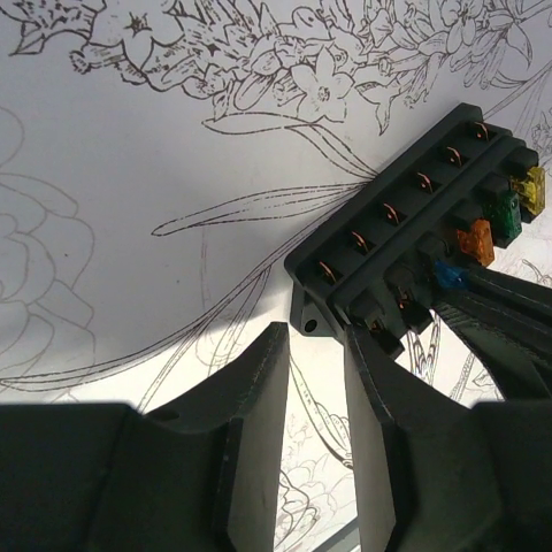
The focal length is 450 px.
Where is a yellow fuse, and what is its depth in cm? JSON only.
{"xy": [530, 189], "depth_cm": 16.1}
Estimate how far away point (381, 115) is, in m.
0.151
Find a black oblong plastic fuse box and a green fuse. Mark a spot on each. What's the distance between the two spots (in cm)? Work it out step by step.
Black oblong plastic fuse box: pixel (361, 269), depth ≈ 14.6 cm
Green fuse: pixel (505, 215), depth ≈ 15.9 cm
Offset in the image plane ≈ 5.5 cm
Depth offset = 15.9 - 14.6 = 1.3 cm
Distance = √(offset in the image plane² + depth offset²) = √(5.5² + 1.3²) = 5.7 cm
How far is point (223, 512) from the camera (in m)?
0.064
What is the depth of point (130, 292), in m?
0.127
